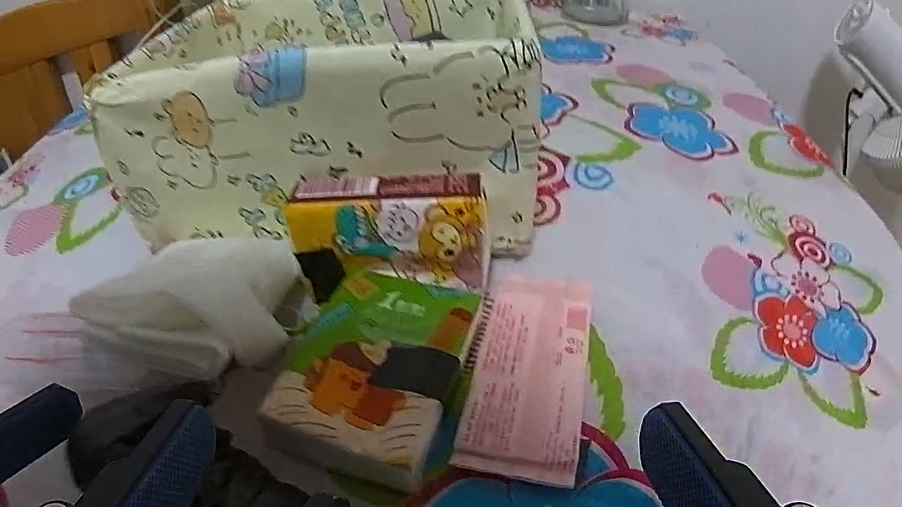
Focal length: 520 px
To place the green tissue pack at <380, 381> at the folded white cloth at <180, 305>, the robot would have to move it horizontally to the left in the image.
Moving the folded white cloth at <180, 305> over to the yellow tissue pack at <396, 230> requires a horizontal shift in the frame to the right.
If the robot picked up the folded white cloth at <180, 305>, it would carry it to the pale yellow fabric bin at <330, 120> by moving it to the right in the frame.
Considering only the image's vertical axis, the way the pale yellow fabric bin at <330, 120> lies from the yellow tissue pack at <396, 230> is up.
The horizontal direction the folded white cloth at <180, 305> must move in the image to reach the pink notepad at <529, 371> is right.
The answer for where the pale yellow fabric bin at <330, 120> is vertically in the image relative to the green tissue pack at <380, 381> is up.
